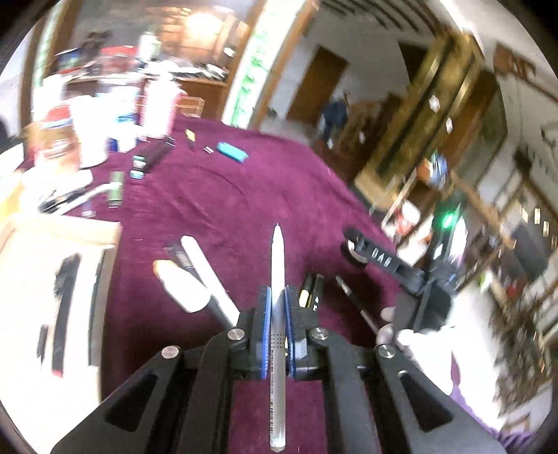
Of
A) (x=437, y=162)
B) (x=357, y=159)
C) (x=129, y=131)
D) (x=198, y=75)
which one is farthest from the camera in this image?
(x=357, y=159)

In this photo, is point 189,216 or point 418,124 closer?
point 189,216

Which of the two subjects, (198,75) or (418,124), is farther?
(418,124)

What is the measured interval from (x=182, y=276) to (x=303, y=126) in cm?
495.5

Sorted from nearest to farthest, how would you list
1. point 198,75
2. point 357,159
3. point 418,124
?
point 198,75
point 418,124
point 357,159

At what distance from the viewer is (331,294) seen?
0.943 ft

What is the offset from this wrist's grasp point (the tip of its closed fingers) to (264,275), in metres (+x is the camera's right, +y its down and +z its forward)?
(-0.016, 0.016, 0.140)

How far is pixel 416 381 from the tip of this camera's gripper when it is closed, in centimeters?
9.7

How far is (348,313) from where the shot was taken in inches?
10.69

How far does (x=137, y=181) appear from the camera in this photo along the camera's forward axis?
0.303 metres

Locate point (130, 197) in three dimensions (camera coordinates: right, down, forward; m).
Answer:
(-0.227, -0.058, 0.273)

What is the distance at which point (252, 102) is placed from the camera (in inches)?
47.83

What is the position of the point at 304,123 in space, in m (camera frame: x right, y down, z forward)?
(0.646, -2.632, 4.564)

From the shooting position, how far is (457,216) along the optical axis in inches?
5.89

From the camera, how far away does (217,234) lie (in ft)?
0.953

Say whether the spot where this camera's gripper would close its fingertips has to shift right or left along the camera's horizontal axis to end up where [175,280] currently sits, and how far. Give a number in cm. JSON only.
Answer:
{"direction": "left", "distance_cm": 10.3}

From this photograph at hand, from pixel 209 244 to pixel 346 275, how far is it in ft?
0.700

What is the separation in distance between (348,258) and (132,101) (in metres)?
0.551

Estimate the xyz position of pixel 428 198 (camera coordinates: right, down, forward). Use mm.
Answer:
(1915, -462, 2203)

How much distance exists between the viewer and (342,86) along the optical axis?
4067mm

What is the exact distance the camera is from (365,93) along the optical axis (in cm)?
385.2

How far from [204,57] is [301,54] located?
150.13 inches

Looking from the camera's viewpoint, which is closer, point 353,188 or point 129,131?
point 129,131

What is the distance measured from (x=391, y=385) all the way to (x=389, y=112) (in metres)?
4.020

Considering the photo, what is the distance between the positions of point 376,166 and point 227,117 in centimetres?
166.1

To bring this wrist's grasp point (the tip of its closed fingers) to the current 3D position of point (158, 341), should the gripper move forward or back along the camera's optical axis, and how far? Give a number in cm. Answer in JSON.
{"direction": "forward", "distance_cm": 3.1}

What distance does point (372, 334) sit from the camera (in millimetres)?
257
